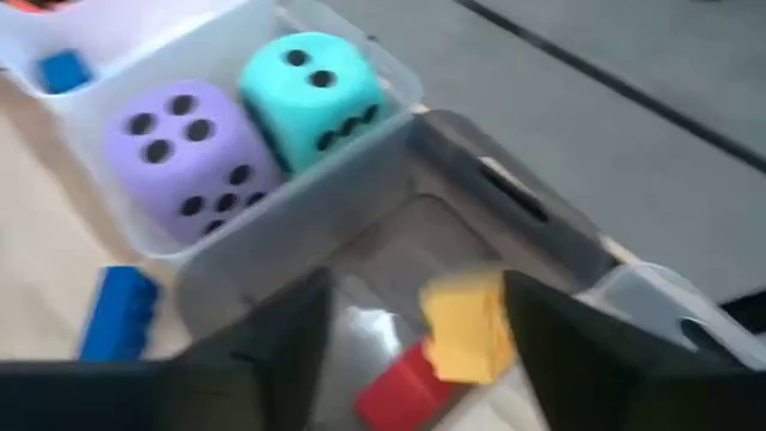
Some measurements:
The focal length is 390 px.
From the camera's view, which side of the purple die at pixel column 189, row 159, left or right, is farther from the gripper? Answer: Left
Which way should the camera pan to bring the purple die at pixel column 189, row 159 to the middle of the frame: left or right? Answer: Left
